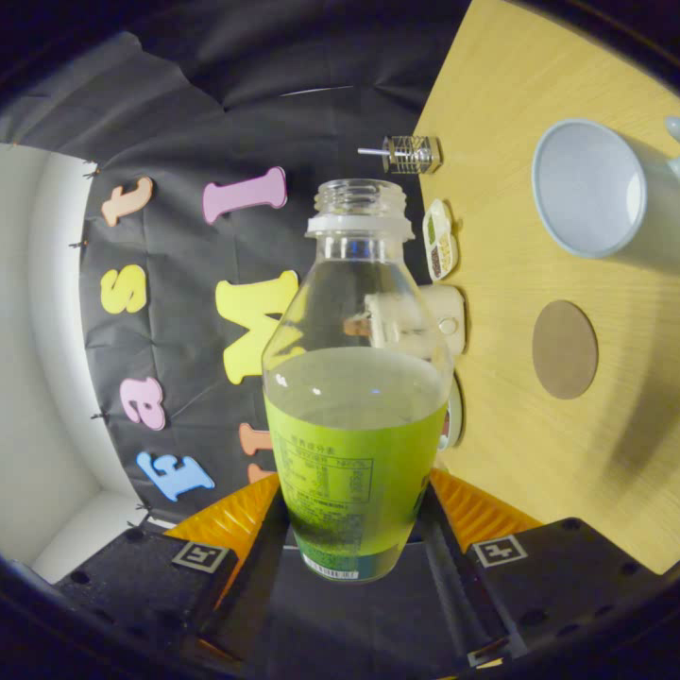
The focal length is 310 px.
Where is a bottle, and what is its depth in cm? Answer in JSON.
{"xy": [356, 357], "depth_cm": 7.2}
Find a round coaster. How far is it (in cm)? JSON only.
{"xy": [561, 341], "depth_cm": 24.3}
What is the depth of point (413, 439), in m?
0.074
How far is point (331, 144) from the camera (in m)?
0.685
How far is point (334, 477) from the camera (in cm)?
7.4
